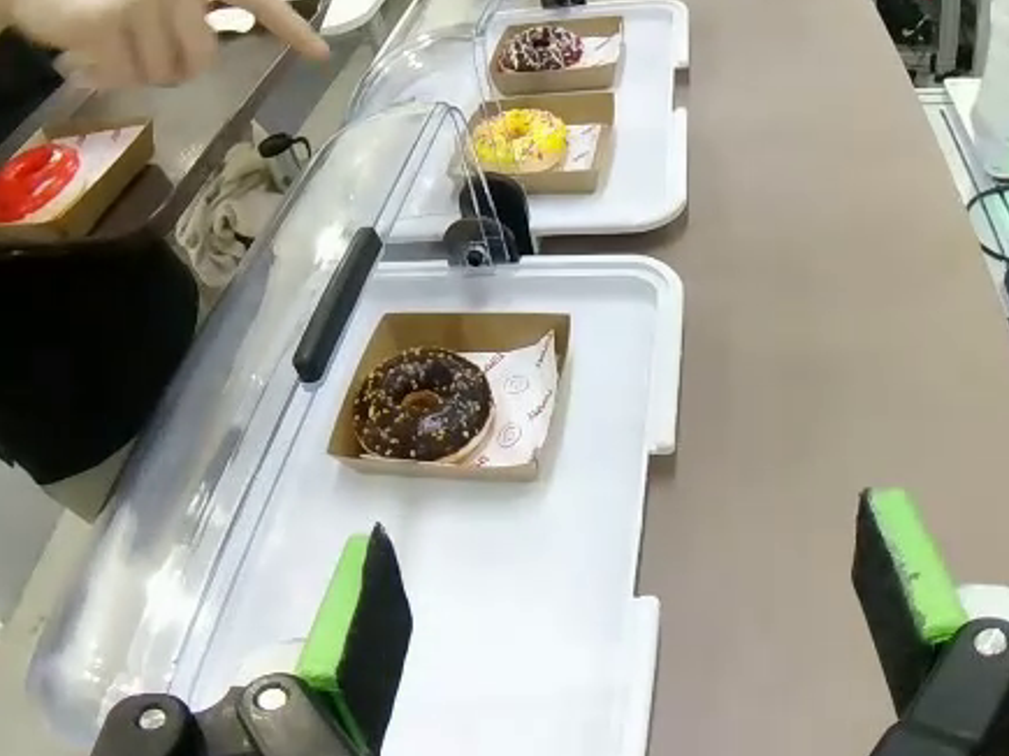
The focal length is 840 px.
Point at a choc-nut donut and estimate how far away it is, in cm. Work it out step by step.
Pixel: (543, 47)
Endpoints: (506, 48), (583, 48)
Apparent size = 583 - 506 = 77 px
True size: about 8.4 cm
Distance from the camera = focal length * true size / apparent size = 840 * 8.4 / 77 = 91.6 cm
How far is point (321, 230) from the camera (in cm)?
44.2
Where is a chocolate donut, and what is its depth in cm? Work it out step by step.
Pixel: (420, 406)
Endpoints: (353, 404), (490, 404)
Apparent size = 490 - 353 = 137 px
True size: about 9.1 cm
Distance from the camera = focal length * true size / apparent size = 840 * 9.1 / 137 = 55.8 cm
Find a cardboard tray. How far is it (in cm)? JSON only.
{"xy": [400, 332], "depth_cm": 60.6}
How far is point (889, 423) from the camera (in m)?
0.509
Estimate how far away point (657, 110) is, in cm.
81.6
